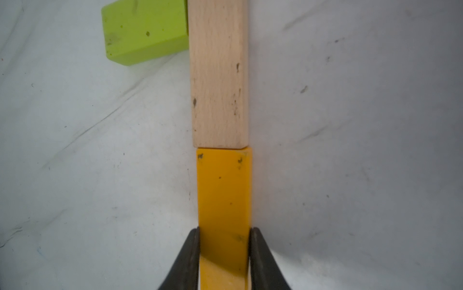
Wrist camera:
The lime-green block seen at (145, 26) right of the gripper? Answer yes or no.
no

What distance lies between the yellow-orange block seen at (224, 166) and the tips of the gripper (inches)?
Around 1.7 in, I'd say.

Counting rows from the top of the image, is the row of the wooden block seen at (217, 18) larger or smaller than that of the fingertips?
The row number is smaller for the wooden block seen at (217, 18).

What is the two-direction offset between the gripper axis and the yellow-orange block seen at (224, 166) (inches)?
The gripper should go 0.1 in to the left and 1.7 in up.

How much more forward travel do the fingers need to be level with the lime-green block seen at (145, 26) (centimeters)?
Close to 4.5 cm.

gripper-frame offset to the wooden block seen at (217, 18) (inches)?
Measured from the fingertips in the tool frame, the wooden block seen at (217, 18) lies 0.2 in to the left, 4.1 in up and 1.2 in forward.

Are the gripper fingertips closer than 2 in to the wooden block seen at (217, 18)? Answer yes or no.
no

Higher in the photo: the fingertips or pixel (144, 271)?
The fingertips are higher in the photo.

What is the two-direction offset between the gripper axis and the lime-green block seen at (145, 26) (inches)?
The alignment correction needed for the lime-green block seen at (145, 26) in the gripper's frame is 1.8 in to the left and 4.0 in up.

